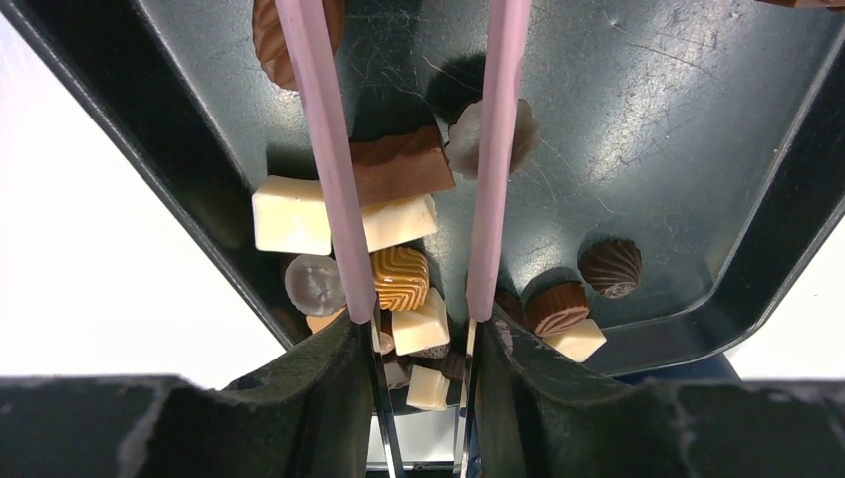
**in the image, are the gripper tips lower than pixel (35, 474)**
no

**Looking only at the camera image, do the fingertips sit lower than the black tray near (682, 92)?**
yes

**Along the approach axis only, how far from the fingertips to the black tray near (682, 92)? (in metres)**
0.055

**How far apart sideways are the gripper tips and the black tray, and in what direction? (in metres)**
right: 0.091

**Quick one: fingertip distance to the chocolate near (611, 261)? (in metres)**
0.101

